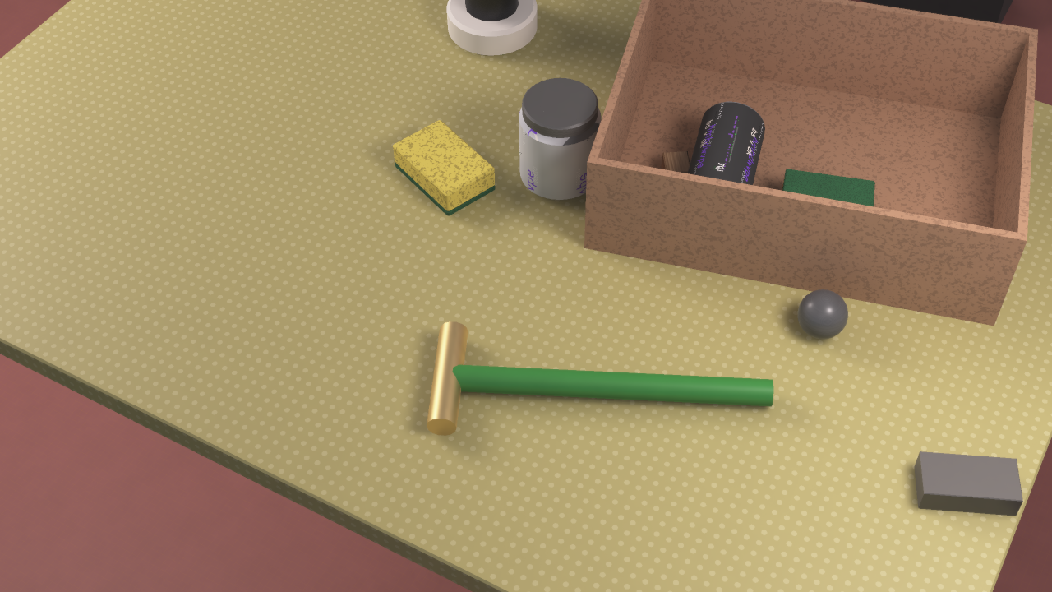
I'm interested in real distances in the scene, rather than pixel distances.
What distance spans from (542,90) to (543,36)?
0.23 m

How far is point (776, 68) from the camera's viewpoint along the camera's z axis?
1548 mm

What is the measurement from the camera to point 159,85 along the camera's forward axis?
1.57 metres

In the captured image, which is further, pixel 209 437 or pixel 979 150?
pixel 979 150

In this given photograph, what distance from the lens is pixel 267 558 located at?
222.1 cm

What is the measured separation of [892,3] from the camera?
3.06 meters

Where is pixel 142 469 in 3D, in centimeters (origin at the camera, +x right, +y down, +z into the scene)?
(-63.4, 28.7, 233.0)

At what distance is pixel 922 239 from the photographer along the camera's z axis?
1280mm

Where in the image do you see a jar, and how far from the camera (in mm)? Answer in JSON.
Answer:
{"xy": [557, 137], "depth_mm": 1382}

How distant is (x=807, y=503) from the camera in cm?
121.6

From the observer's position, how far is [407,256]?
4.606 feet

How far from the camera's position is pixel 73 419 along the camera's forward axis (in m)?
2.40

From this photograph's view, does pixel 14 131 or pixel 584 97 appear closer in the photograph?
pixel 584 97

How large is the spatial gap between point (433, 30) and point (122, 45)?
0.36 metres

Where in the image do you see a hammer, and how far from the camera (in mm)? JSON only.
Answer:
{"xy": [570, 383], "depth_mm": 1272}

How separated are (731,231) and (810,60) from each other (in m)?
0.29

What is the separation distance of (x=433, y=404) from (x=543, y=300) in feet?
0.57

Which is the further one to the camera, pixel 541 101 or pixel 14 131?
pixel 14 131

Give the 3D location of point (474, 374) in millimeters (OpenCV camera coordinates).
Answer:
(-47, 71, 1278)
